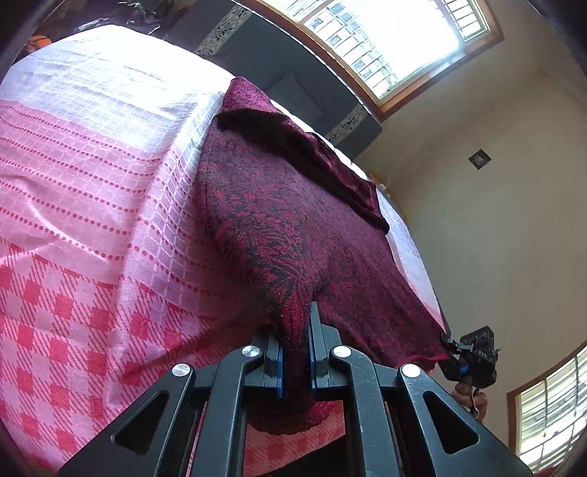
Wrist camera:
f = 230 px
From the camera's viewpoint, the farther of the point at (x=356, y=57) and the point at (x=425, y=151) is the point at (x=425, y=151).
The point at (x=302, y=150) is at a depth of 0.35 m.
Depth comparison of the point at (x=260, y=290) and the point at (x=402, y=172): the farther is the point at (x=402, y=172).
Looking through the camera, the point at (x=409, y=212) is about 1.92 m away.
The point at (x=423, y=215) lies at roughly 1.81 m from the camera.
